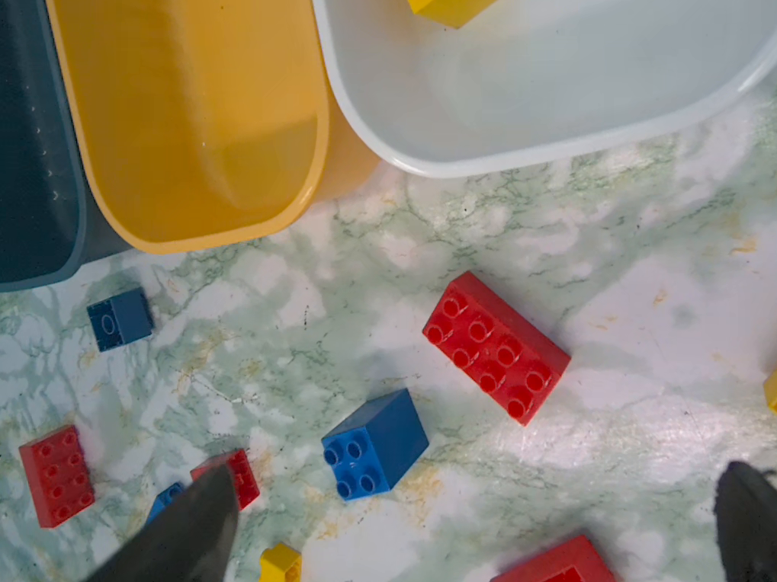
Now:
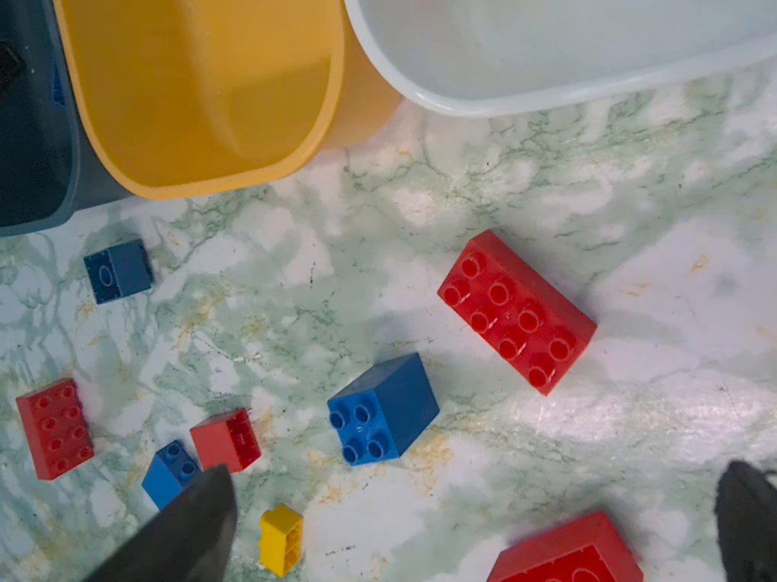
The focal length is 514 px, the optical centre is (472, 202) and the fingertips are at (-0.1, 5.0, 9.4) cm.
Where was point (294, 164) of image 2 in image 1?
[288, 218]
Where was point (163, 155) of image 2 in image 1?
[164, 210]
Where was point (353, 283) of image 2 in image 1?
[344, 324]
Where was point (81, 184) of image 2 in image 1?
[87, 240]
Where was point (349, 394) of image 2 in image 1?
[342, 431]
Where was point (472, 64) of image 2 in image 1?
[446, 124]
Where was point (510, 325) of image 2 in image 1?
[489, 360]
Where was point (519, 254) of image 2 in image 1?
[497, 292]
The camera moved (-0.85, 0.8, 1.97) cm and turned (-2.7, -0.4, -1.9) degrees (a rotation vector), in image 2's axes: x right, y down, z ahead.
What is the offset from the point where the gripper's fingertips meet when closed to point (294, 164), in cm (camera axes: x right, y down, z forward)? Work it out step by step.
Match in image 1: (288, 218)
Lens distortion: small, but non-square pixels can throw off triangulation
Depth by eye ≈ 19.3 cm
Right of the camera = (x - centre x) × depth / focal length = (294 - 472) × 19.3 / 514 = -6.7 cm
Down from the camera = (y - centre y) × depth / focal length = (164 - 202) × 19.3 / 514 = -1.4 cm
From the fingertips = (right, down, depth) - fingertips = (-6.7, -1.4, 19.3) - (-0.1, 5.0, 9.4) = (-6.6, -6.4, 9.9) cm
Would closing now pinch that exact spot? no
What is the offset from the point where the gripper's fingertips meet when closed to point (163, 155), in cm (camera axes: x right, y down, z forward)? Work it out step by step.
Match in image 1: (164, 210)
Lens distortion: small, but non-square pixels can throw off triangulation
Depth by eye ≈ 26.1 cm
Right of the camera ≈ -15.8 cm
Down from the camera ≈ -2.2 cm
From the fingertips = (right, down, depth) - fingertips = (-15.8, -2.2, 26.1) - (-0.1, 5.0, 9.4) = (-15.7, -7.2, 16.7) cm
Would closing now pinch that exact spot? no
